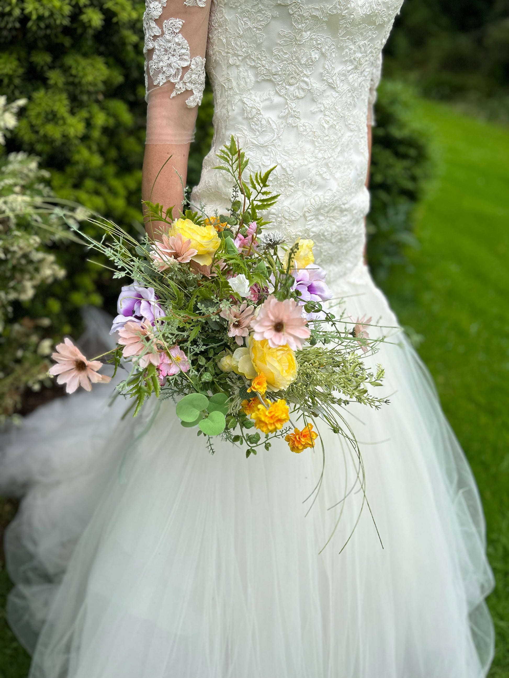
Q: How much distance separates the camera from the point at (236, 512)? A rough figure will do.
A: About 1.5 m
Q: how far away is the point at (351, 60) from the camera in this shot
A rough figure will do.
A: About 1.5 m
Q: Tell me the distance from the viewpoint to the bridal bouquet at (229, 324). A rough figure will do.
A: About 1.2 m
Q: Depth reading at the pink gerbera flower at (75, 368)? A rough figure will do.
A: About 1.2 m
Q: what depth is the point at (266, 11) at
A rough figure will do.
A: About 1.4 m
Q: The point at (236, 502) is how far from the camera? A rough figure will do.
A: About 1.5 m
